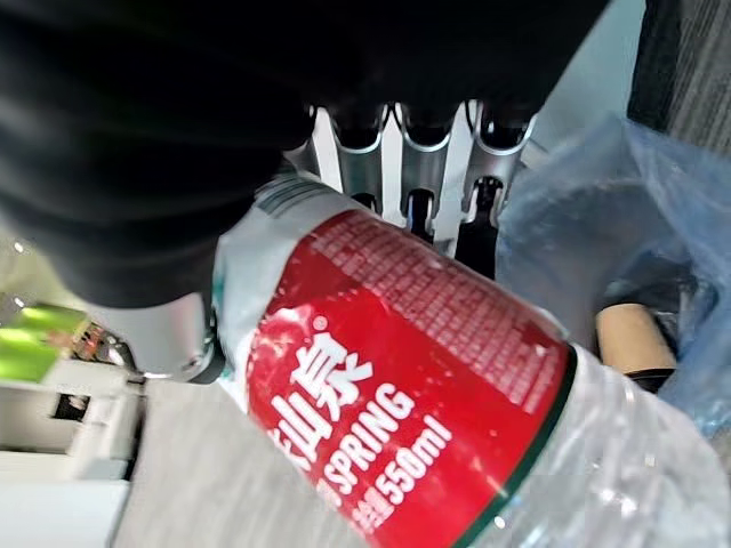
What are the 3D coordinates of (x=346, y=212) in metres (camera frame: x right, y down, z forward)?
(0.000, -0.020, 0.095)

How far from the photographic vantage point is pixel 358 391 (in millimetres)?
71

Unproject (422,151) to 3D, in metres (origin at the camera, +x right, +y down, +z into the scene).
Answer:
(0.024, -0.045, 0.115)

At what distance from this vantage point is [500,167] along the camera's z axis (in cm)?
12.3

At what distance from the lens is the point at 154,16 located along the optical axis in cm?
4.4

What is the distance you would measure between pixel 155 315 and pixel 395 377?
0.054 metres

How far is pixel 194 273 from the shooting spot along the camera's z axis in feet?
0.255

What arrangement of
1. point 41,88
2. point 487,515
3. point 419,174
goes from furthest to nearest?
point 419,174 > point 487,515 > point 41,88

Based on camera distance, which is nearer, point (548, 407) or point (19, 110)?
point (19, 110)

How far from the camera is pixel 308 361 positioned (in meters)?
0.076

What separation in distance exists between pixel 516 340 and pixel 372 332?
1.24 inches

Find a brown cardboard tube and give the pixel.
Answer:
[636, 338]

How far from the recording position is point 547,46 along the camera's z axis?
0.064m

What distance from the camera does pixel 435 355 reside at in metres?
0.073

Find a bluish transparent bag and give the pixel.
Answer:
[594,218]

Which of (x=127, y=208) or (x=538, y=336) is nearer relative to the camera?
(x=127, y=208)

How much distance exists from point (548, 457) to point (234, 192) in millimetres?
77

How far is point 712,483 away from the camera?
0.072m
